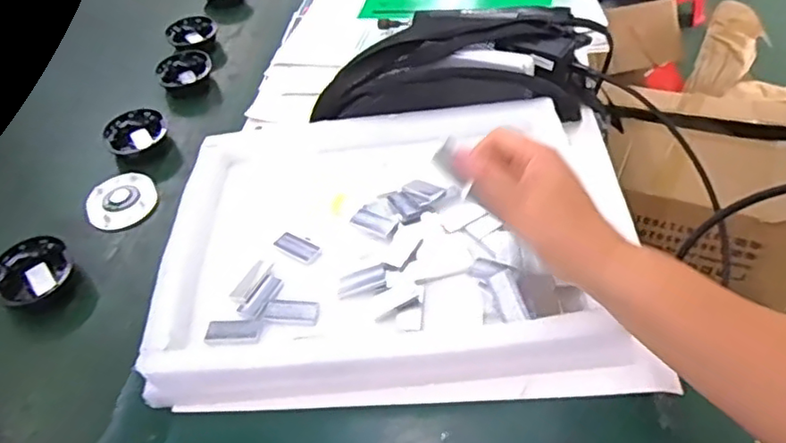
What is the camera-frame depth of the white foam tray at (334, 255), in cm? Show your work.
Edges: (144, 399), (679, 379)
Physical size parallel to the image plane ≈ 47.4 cm
Size in pixels = √((679 - 144)² + (399 - 379)²) = 535 px
Focal length ≈ 620 px
Distance from the camera = focal length · physical size / size in pixels = 620 · 47.4 / 535 = 54.9 cm
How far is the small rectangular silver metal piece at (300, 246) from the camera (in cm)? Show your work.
Edges: (277, 238), (317, 258)
Physical size parallel to the image plane ≈ 3.9 cm
Size in pixels = √((317 - 277)² + (258 - 238)²) = 45 px
Distance from the camera = focal length · physical size / size in pixels = 620 · 3.9 / 45 = 53.7 cm
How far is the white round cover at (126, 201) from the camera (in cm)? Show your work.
Edges: (85, 201), (158, 200)
Physical size parallel to the image plane ≈ 8.0 cm
Size in pixels = √((158 - 85)² + (201 - 200)²) = 73 px
Distance from the camera = focal length · physical size / size in pixels = 620 · 8.0 / 73 = 67.9 cm
